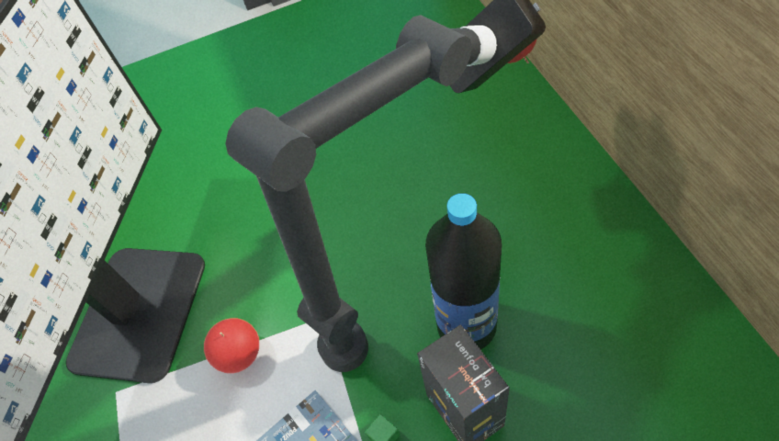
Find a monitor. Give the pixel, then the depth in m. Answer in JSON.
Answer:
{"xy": [75, 215], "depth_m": 0.821}

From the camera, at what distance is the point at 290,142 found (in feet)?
1.704

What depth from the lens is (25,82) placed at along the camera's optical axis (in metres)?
0.722

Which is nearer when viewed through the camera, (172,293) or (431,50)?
(431,50)

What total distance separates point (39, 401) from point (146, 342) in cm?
18.7

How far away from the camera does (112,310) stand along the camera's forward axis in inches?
36.53

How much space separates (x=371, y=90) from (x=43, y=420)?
721mm

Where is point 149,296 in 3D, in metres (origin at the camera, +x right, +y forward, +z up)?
(-0.384, 0.991, -0.121)

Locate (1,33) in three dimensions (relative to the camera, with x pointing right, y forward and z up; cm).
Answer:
(-42.9, 68.5, 20.6)

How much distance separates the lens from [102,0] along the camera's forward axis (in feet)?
8.625

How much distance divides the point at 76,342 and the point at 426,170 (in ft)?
2.050

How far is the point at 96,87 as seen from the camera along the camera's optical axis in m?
0.848

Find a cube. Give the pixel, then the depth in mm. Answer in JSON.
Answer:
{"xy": [382, 430], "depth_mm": 812}

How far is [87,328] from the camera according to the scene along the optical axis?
3.191 feet

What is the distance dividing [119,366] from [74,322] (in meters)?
0.129

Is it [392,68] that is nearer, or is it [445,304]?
[392,68]

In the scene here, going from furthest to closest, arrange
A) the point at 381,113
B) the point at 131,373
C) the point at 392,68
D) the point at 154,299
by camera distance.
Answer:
the point at 381,113 > the point at 154,299 > the point at 131,373 > the point at 392,68

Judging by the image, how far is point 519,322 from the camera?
0.902m

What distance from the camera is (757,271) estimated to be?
31.63 inches
